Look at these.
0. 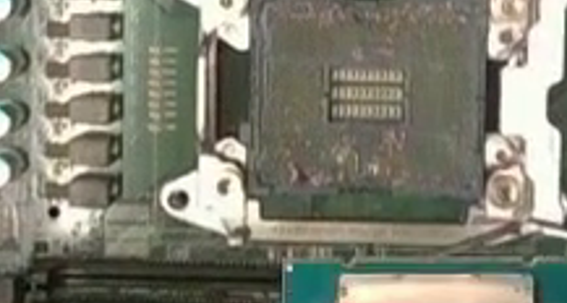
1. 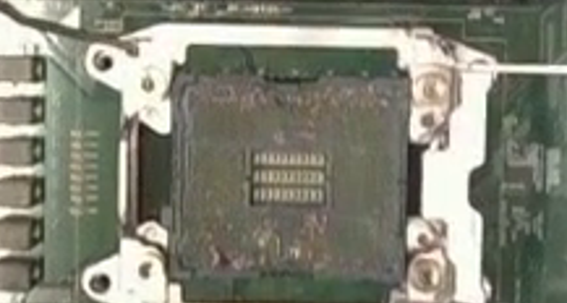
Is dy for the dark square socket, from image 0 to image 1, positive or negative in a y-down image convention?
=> Positive.
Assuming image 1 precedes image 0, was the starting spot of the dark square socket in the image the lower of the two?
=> Yes.
